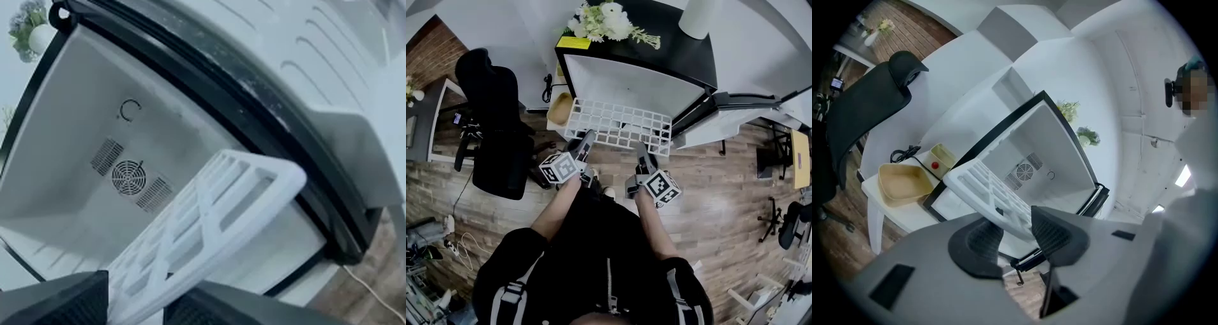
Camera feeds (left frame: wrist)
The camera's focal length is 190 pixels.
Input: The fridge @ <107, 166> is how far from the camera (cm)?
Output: The camera is 39.5 cm from the fridge @ <107, 166>.
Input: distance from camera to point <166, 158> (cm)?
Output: 40.5 cm from the camera.
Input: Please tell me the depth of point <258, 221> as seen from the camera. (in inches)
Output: Approximately 3.1 in.
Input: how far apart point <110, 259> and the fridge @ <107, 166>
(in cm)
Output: approx 22.1 cm
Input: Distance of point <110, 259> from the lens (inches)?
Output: The depth is 14.6 in.
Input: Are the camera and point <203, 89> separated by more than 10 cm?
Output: Yes.
